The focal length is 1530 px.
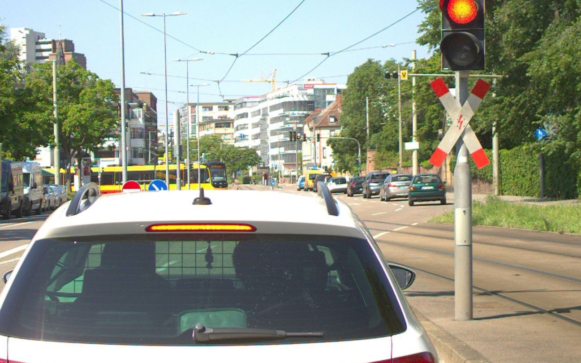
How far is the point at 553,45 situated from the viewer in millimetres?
55483

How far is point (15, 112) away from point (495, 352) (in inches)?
2554

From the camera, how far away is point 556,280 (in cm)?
1927

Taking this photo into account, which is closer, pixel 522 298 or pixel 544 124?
pixel 522 298

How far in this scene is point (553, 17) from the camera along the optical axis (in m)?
63.4

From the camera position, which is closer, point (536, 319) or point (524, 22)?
point (536, 319)

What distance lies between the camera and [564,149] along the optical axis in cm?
6011

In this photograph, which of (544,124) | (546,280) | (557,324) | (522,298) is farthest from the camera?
(544,124)

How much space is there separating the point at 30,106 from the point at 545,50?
29.2m

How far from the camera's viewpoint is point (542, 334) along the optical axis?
42.4ft

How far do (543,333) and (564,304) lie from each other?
2.94 metres

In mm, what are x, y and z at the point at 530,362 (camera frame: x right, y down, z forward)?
(1713, 1282, 11007)

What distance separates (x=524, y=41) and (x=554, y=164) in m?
11.0

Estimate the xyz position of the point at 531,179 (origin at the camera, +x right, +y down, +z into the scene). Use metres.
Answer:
(11.85, -0.10, 75.94)

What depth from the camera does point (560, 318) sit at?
14.4 metres

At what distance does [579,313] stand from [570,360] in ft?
12.2

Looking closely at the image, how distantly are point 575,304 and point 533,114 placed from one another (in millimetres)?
44841

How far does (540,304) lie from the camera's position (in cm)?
1590

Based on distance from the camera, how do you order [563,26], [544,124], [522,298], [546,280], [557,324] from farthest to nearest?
[544,124] → [563,26] → [546,280] → [522,298] → [557,324]

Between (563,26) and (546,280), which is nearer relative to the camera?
(546,280)

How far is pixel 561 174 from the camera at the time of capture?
2680 inches

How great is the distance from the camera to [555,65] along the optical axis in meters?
53.4

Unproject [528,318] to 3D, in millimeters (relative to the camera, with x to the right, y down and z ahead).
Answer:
(2214, 1262, 14327)
